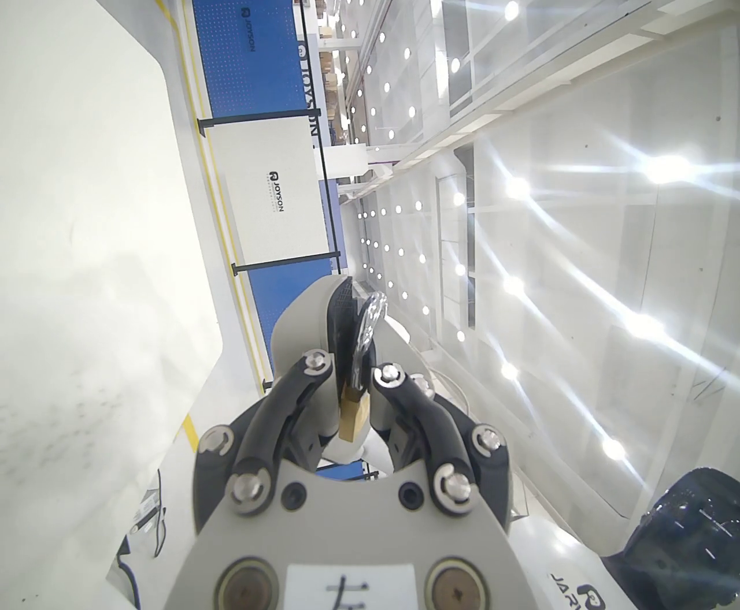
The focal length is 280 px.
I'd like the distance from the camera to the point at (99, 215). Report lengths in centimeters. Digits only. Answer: 29.8
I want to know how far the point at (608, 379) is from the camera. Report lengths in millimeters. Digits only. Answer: 6030
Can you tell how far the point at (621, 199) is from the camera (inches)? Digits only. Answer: 213.9
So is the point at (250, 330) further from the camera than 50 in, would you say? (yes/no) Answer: Yes
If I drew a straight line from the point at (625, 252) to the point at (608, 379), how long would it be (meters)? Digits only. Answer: 2.850
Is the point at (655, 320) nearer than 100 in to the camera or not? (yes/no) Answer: No
